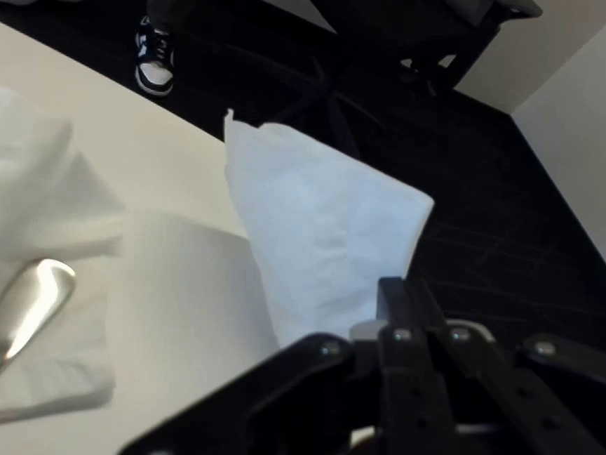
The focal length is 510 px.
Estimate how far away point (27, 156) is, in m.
0.155
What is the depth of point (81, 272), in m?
0.198
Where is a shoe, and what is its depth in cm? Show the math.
Location: (153, 72)
Edges: (137, 56), (172, 56)
Span in pixels = 172 − 137 = 35 px
Actual span ≈ 9.8 cm
Distance from the camera = focal length × actual span / span in pixels = 510 × 9.8 / 35 = 142.8 cm
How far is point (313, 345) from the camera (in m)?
0.119
